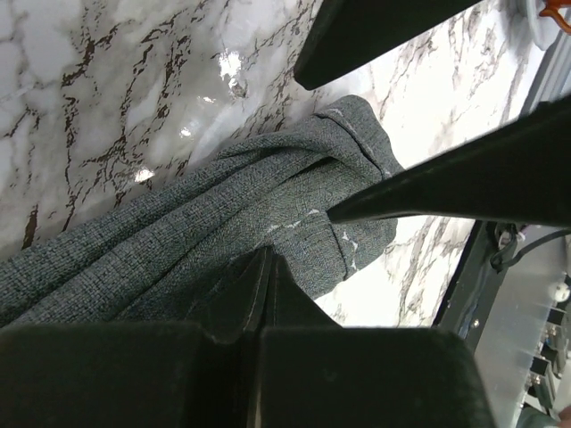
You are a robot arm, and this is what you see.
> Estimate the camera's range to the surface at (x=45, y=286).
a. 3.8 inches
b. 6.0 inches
a
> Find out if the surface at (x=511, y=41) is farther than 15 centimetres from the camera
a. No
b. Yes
b
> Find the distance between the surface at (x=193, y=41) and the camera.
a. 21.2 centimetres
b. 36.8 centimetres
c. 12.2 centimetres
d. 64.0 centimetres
c
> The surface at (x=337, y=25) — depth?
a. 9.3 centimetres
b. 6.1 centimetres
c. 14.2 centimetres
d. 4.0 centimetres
a
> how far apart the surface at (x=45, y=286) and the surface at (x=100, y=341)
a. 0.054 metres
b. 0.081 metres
b
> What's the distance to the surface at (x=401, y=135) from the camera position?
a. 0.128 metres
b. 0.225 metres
b
